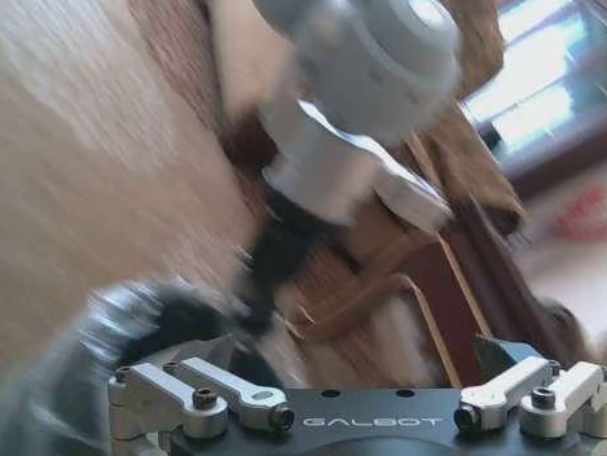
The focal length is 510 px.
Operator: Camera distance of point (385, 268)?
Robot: 111 centimetres
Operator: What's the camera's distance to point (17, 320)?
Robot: 56 centimetres
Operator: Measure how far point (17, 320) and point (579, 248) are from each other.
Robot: 309 centimetres
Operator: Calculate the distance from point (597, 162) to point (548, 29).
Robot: 104 centimetres
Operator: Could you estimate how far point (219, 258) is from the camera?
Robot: 105 centimetres
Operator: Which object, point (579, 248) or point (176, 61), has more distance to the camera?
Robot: point (579, 248)
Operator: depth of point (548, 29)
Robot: 340 centimetres
